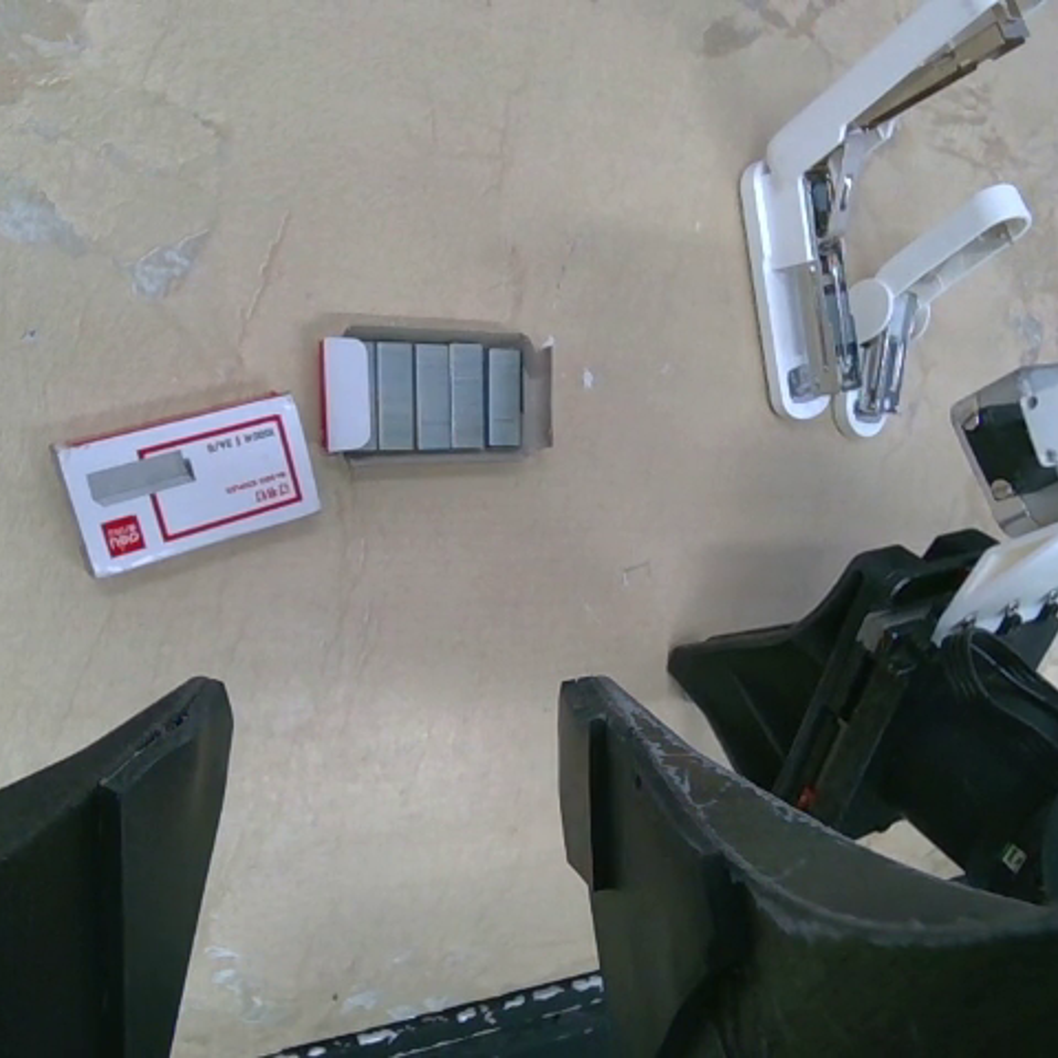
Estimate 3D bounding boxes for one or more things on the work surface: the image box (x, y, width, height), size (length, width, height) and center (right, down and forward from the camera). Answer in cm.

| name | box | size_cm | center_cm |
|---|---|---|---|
| open box of staples | [322, 326, 231, 137] | [8.7, 4.2, 2.0] | [-2.7, -4.4, 31.1] |

